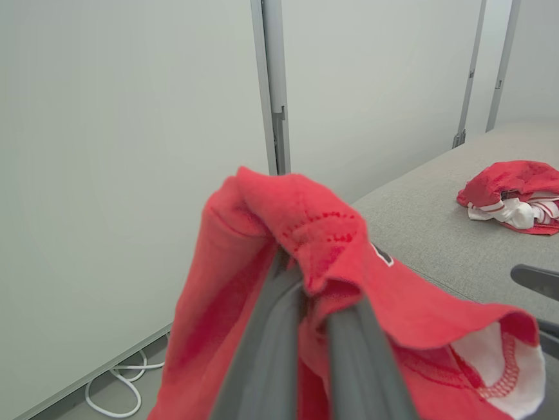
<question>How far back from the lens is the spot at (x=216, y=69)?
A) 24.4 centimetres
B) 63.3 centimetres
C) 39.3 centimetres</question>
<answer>B</answer>
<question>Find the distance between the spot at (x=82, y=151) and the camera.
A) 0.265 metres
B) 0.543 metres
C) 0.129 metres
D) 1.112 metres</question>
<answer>B</answer>
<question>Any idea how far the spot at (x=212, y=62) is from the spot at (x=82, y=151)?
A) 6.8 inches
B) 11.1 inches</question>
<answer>B</answer>
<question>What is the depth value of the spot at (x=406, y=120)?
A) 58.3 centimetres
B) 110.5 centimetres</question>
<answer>B</answer>
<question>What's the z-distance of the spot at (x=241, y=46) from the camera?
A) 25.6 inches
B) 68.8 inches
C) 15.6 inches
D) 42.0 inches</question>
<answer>A</answer>
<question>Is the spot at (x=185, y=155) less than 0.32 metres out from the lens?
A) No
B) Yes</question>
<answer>A</answer>
